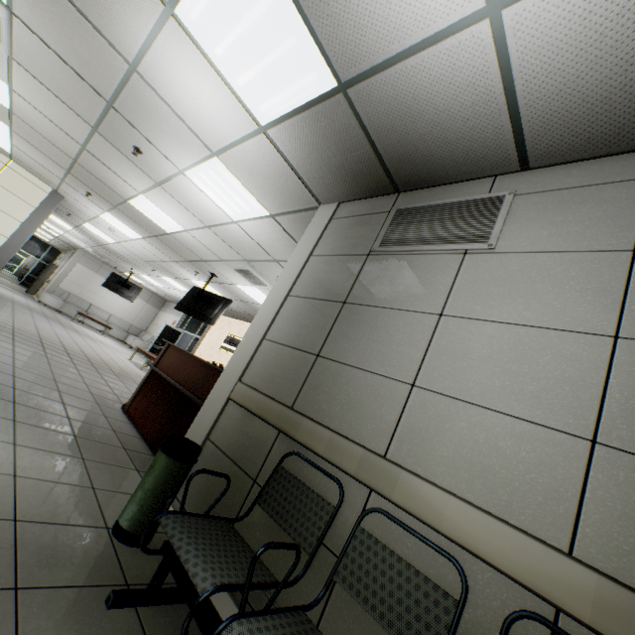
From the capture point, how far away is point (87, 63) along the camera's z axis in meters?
3.30

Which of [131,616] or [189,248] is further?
[189,248]

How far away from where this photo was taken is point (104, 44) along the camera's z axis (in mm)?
2955

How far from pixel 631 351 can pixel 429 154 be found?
1.81 metres

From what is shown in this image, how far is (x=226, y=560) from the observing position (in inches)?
57.0

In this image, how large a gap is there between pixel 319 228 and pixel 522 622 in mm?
3096

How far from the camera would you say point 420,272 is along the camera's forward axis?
2.28 m

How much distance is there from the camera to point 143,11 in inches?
96.9

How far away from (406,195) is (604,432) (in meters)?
2.22

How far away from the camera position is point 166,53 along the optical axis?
2.71 m

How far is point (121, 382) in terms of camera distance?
6832 millimetres

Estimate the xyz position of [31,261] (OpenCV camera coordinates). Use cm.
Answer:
(-2972, -582, 3297)

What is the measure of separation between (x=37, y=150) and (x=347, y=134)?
284 inches

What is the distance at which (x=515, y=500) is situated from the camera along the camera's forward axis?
1.33m

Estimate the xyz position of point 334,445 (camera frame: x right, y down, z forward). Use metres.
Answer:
(0.10, 0.77, 1.91)

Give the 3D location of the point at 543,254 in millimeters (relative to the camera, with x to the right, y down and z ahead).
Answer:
(1291, -360, 1816)

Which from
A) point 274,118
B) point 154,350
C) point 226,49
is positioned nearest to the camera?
point 226,49

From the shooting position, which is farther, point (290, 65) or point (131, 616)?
point (290, 65)

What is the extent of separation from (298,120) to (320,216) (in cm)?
99

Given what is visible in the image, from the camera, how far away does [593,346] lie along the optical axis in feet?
4.76

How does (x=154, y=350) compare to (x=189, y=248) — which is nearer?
(x=189, y=248)

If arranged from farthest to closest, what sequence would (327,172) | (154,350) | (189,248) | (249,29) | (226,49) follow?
(154,350) > (189,248) > (327,172) > (226,49) > (249,29)

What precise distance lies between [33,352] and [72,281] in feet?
45.0
